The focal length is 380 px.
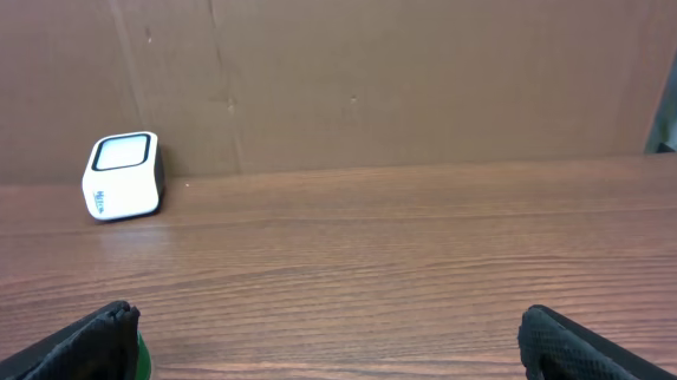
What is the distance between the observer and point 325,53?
0.56 meters

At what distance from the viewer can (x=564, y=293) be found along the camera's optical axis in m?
0.35

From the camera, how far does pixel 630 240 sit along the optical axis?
16.60 inches

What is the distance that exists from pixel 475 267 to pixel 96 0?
0.61 m

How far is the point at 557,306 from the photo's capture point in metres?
0.34

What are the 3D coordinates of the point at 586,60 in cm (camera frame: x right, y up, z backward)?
(36.8, 19.2, -56.1)

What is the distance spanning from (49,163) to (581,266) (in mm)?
798

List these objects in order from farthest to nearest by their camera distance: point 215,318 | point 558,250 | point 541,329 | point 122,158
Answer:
point 122,158
point 558,250
point 215,318
point 541,329

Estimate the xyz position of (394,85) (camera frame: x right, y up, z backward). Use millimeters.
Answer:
(85, 159, -581)

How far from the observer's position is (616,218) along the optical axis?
1.516ft

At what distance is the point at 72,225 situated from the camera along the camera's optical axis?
51.8 centimetres

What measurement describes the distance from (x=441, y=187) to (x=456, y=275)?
20.0 cm

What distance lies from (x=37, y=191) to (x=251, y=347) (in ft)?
1.79

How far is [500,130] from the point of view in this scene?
0.61m

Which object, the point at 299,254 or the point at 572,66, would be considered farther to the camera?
the point at 572,66

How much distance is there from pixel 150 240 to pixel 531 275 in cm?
43.6

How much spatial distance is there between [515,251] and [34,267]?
0.54 metres

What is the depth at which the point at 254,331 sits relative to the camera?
33.7 cm

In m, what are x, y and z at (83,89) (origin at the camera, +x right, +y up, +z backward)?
(-0.399, 0.158, -0.590)

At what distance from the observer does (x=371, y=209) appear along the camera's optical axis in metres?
0.52

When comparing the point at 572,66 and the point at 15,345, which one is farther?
the point at 572,66

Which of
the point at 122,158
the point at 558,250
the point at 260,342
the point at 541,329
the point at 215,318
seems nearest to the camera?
the point at 541,329

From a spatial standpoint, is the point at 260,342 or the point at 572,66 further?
the point at 572,66
